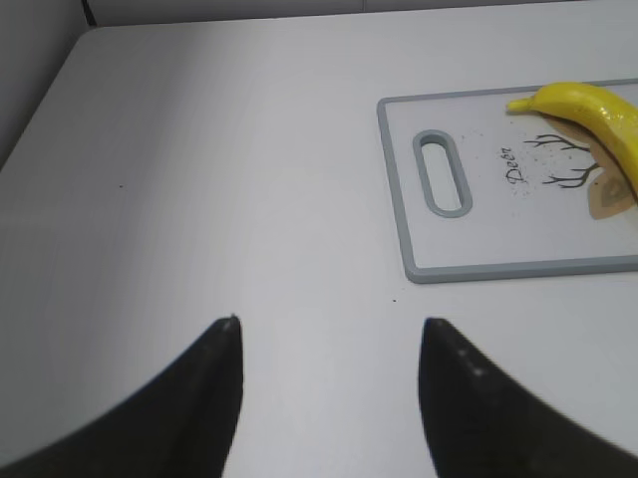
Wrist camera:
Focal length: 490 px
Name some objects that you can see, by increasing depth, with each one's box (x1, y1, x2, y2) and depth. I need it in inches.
- white cutting board: [378, 88, 638, 283], 16.0 in
- yellow banana: [507, 83, 638, 192], 17.2 in

